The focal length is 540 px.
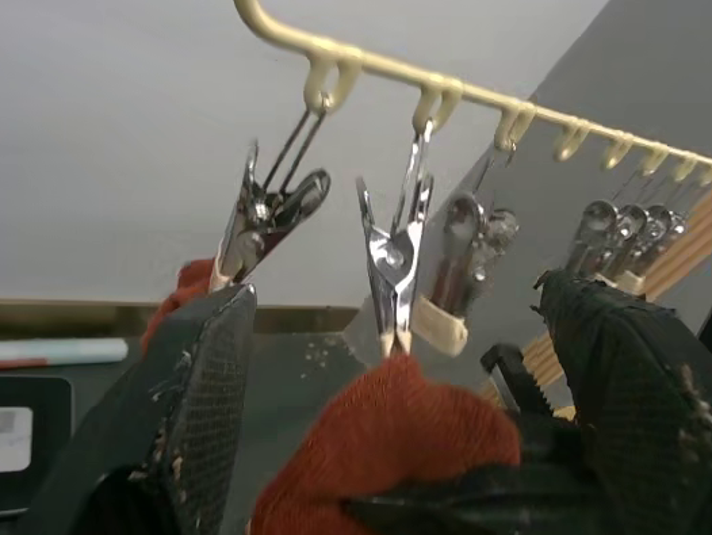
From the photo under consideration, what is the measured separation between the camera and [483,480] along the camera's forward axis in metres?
0.104

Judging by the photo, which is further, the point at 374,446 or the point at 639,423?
the point at 374,446

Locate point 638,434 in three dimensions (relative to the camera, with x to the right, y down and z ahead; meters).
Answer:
(0.039, 0.023, 0.073)

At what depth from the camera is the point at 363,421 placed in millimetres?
102

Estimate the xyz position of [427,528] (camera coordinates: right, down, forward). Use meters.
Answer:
(0.014, 0.050, 0.103)

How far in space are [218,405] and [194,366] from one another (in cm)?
1.1

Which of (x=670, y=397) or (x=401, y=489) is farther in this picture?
(x=401, y=489)

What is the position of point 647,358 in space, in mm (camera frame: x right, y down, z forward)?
(40, 12, 72)

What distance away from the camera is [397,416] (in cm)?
10.2

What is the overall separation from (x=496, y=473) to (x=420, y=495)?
0.016m

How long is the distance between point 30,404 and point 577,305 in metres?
0.978

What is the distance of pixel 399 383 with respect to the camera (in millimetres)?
105

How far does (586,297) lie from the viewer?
9.3cm

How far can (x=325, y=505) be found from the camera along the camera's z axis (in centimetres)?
10.1

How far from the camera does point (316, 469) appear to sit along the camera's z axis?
10.2cm

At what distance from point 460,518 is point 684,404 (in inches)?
2.04

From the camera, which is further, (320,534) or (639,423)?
(320,534)

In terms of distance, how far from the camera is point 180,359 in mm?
71

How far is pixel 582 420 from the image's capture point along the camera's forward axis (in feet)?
0.300
